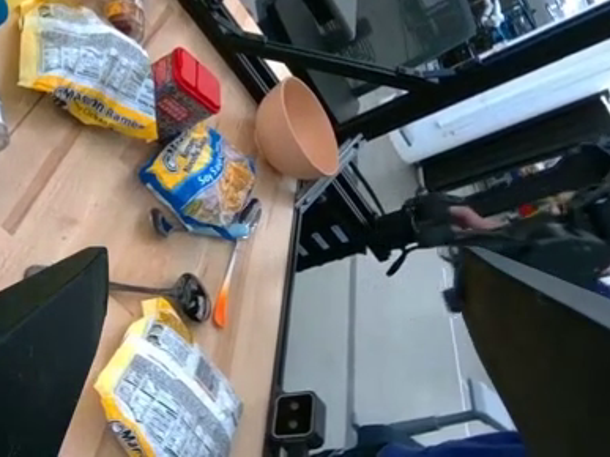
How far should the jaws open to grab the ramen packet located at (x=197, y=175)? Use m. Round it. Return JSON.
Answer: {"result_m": 0.10}
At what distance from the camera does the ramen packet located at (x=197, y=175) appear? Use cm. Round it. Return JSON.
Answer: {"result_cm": 50}
